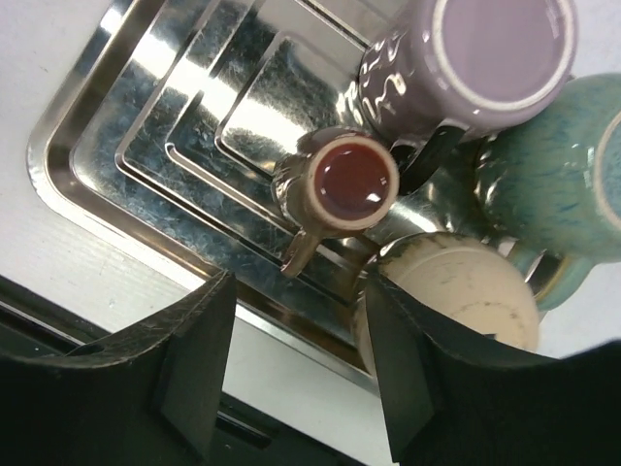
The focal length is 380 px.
Comparing the teal cup at <548, 175> with the purple mug at <458, 70>, the object closer to the gripper's fingertips is the purple mug.
In this picture, the teal cup at <548, 175> is positioned, with respect to the base-up brown mug at <335, 188>, to the right.
In image terms, the vertical direction the purple mug at <458, 70> must move to reach the base-up brown mug at <335, 188> is down.
